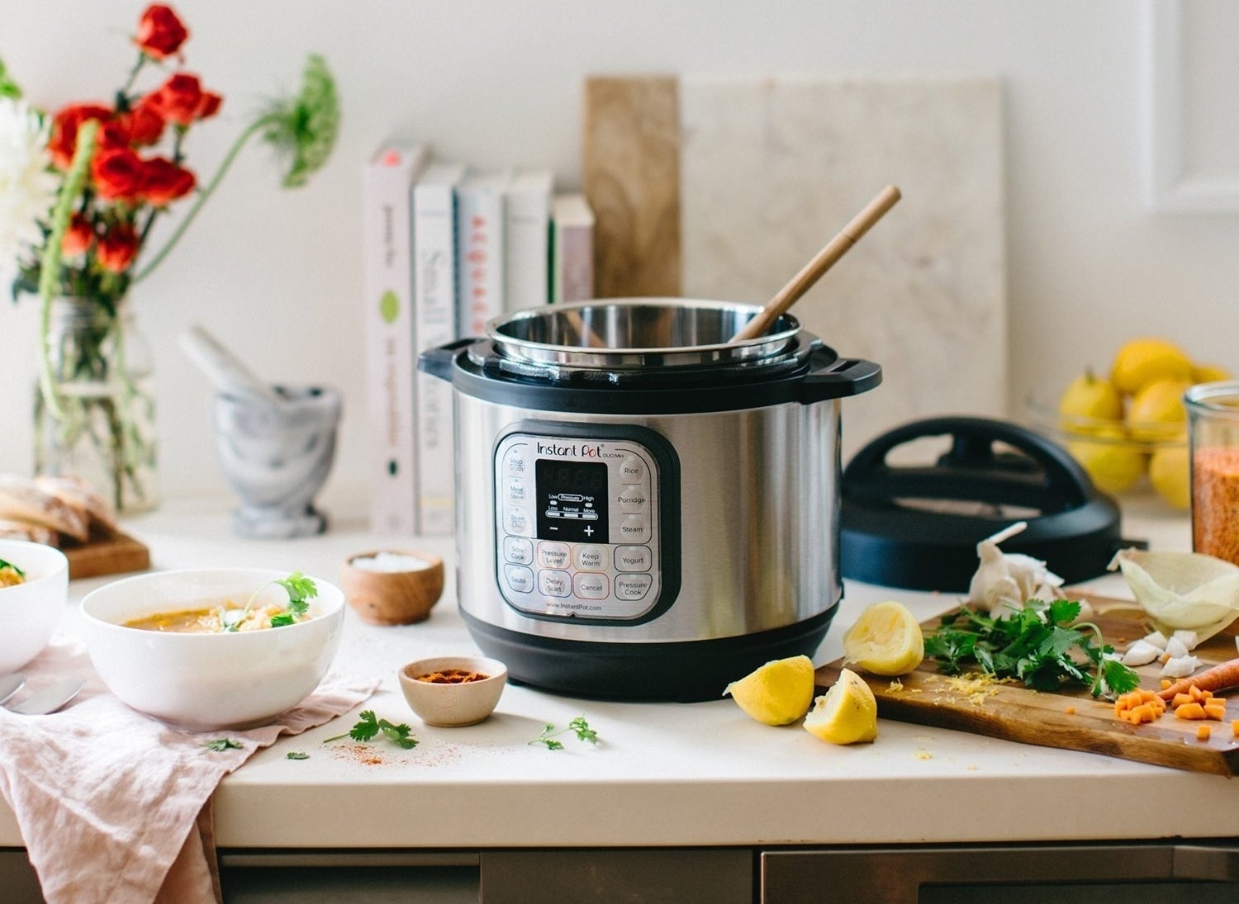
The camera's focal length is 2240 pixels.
What's the overall length of the stainless steel inner pot?
A: 11 centimetres
B: 8 centimetres
C: 23 centimetres
D: 16 centimetres
C
Pick the larger object: the glass jar vase at (97, 404) or the white ceramic bowl at (208, 658).
A: the white ceramic bowl
B: the glass jar vase
B
Check whether the width of the glass jar vase at (97, 404) is under 5.6 centimetres.
A: Yes
B: No
B
Need depth of the fresh cilantro bunch at (1032, 646) from the camera.
A: 72 centimetres
B: 155 centimetres
B
So how far away from us is the instant pot pressure cooker in this picture?
A: 249 centimetres
B: 149 centimetres
B
What is the depth value of the black pressure cooker lid?
A: 401 centimetres
B: 842 centimetres
C: 191 centimetres
D: 1765 centimetres
C
